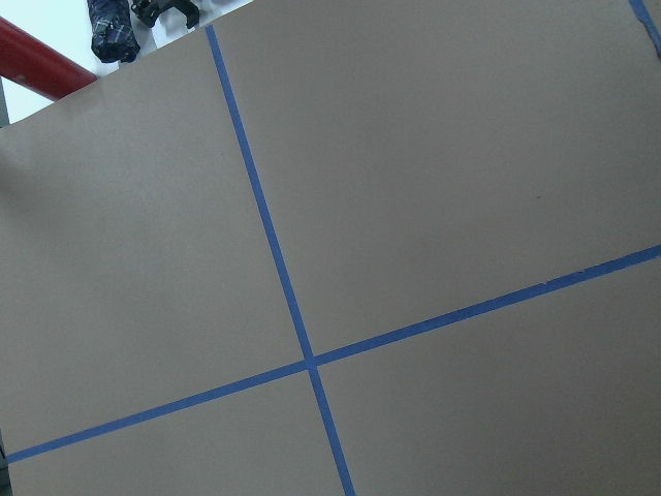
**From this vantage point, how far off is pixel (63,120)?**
58.8 centimetres

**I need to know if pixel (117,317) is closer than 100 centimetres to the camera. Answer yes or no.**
yes

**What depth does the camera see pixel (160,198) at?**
54.1 centimetres

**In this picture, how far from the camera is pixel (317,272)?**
48.6 centimetres

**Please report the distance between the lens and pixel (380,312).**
46.6 centimetres

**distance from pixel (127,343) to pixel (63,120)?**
28.7 centimetres

